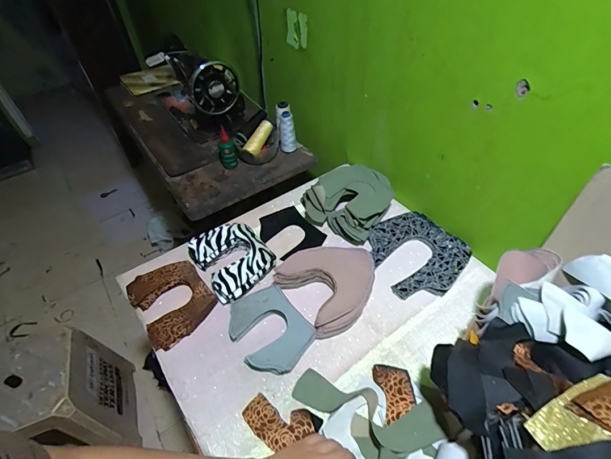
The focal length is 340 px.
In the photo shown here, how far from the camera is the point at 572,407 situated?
372mm

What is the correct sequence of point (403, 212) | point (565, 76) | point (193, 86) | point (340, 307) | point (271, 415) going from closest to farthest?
1. point (565, 76)
2. point (271, 415)
3. point (340, 307)
4. point (403, 212)
5. point (193, 86)

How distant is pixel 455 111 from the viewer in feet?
1.954

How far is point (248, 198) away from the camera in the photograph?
889mm

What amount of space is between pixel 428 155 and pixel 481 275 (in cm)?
25.7

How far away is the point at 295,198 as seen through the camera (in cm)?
84.5

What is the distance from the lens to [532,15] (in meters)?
0.438

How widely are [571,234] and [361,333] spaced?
34.8cm

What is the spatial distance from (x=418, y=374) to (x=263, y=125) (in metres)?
0.713

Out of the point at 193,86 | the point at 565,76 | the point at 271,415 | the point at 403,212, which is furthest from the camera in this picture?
the point at 193,86

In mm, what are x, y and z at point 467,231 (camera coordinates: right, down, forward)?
(321, 4, 685)

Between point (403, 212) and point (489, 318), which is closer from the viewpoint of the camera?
point (489, 318)

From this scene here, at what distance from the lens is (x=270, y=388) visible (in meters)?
0.557

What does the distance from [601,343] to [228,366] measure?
52.3 cm

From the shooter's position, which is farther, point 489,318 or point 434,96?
point 434,96

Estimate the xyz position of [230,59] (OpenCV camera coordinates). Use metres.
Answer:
(-0.264, -0.598, 1.213)

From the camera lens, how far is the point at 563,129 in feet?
1.534

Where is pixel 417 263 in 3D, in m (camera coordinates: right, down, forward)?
(0.224, 0.067, 0.687)

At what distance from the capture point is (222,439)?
50.8cm

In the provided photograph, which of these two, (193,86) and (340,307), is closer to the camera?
(340,307)

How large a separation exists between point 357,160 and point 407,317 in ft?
1.391

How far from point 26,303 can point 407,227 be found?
1644 millimetres

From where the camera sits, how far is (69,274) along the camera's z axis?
158.0 cm
